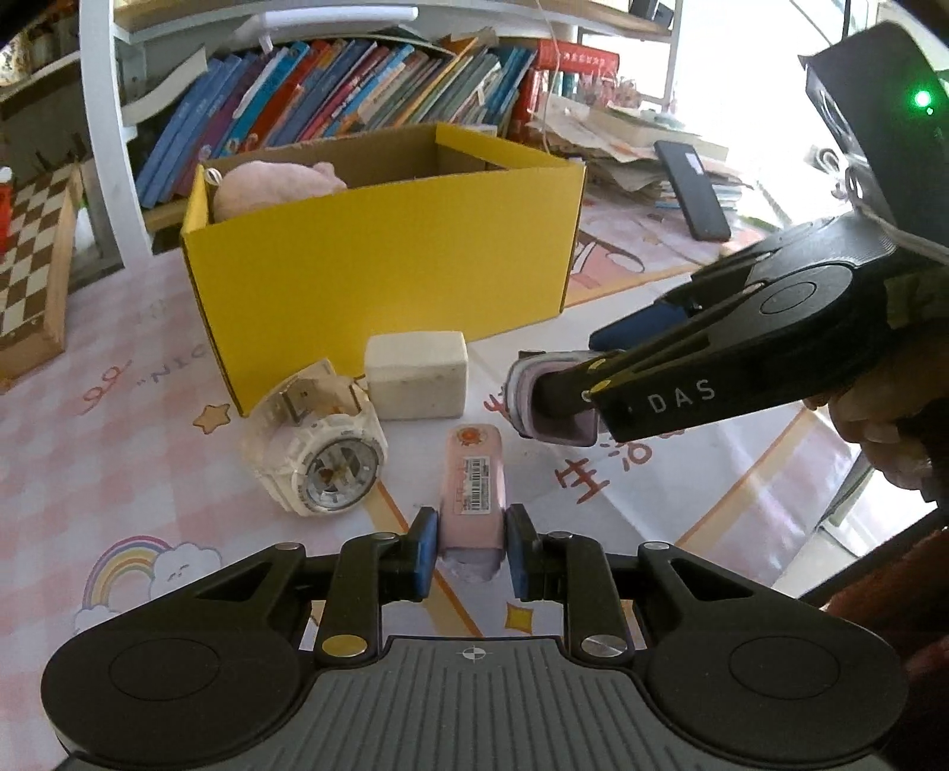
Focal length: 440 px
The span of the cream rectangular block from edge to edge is 52 mm.
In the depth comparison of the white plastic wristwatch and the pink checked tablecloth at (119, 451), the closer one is the white plastic wristwatch.
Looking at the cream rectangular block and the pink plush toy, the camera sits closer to the cream rectangular block.
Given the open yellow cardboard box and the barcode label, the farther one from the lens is the open yellow cardboard box.
